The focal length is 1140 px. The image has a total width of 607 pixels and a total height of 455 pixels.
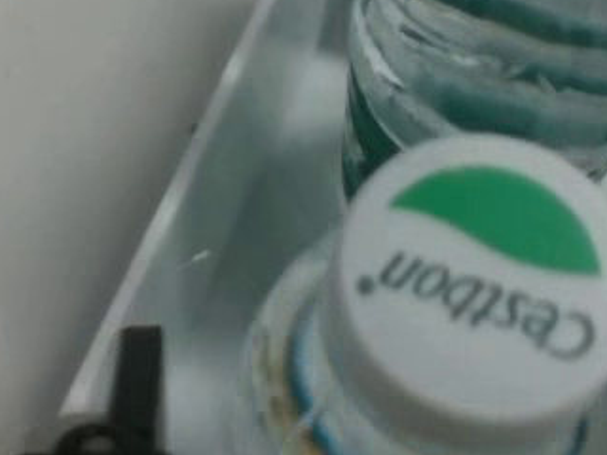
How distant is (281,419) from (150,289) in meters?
0.108

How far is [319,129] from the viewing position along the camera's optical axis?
0.326 meters

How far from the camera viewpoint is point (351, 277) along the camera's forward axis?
0.395 ft

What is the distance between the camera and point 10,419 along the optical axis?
0.303 meters

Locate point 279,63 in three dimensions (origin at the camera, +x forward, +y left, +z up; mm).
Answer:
(295, 6, 43)

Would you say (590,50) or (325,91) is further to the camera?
(325,91)

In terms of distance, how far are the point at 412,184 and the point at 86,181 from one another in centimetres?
21.3

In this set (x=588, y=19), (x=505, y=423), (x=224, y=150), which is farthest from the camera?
(x=224, y=150)

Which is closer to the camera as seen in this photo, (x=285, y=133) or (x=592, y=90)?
(x=592, y=90)

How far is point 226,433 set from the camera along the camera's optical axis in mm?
301

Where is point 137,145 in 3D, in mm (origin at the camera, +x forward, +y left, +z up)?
(327, 48, 24)

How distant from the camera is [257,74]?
10.80 inches

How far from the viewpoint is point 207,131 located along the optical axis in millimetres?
254

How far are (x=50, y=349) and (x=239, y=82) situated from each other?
0.098 m

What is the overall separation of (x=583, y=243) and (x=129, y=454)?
0.055 m

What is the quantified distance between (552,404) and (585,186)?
23mm

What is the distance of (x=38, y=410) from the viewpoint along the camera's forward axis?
0.303 meters

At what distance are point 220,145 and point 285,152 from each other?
61 mm

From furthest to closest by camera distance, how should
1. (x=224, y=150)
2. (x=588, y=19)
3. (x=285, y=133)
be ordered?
(x=285, y=133), (x=224, y=150), (x=588, y=19)

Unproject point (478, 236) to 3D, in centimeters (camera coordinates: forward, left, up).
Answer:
(12.2, -1.8, -0.1)

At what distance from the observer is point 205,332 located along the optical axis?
308 millimetres

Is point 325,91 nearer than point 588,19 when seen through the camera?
No

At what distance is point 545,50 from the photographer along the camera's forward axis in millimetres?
192
